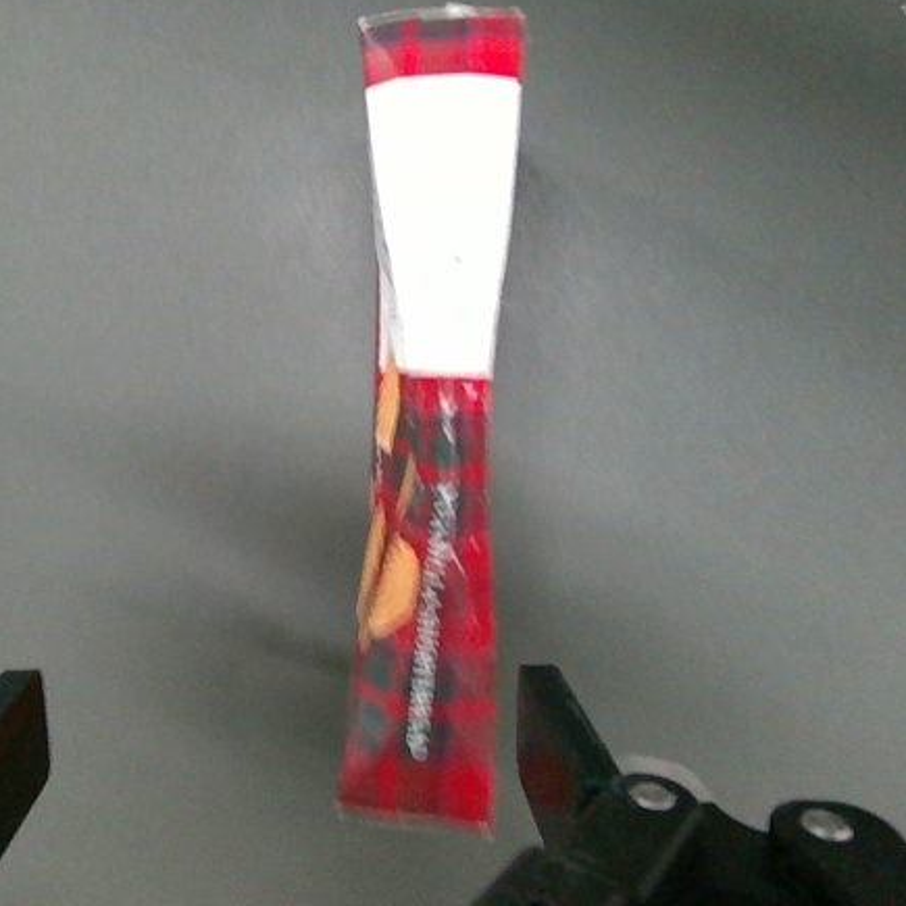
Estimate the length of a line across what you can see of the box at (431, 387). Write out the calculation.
True span: about 21.0 cm
Edge pixels: (419, 819), (443, 7)
Span in the image = sqrt((443 - 419)^2 + (819 - 7)^2) = 812 px
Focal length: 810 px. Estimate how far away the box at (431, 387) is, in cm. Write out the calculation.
Depth = focal length * true span / span in the image = 810 * 21.0 / 812 = 20.9 cm
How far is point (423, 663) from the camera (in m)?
0.21
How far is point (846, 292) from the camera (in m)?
0.29
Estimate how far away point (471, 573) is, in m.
0.21
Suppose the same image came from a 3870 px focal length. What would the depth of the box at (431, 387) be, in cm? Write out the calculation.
Depth = focal length * true span / span in the image = 3870 * 21.0 / 812 = 100.1 cm
